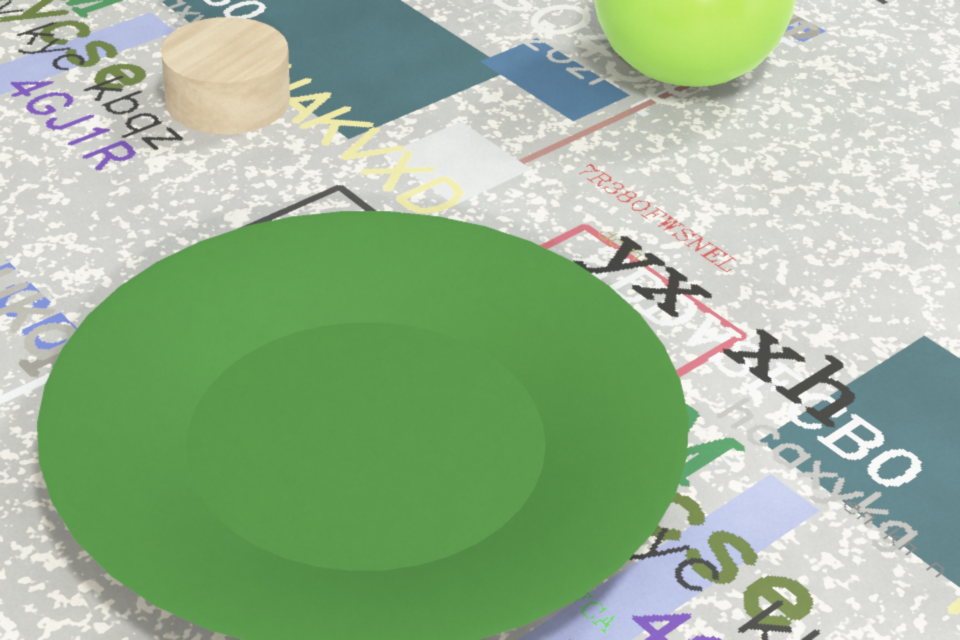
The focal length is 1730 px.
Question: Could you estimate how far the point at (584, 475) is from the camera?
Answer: About 0.448 m from the camera.

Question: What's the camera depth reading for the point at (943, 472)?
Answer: Estimated at 0.469 m.

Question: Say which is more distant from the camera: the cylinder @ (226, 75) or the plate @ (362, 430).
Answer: The cylinder.

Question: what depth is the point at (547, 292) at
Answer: Looks like 0.500 m.

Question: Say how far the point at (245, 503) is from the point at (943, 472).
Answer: Looks like 0.188 m.

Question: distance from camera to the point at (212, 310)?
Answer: Estimated at 0.492 m.

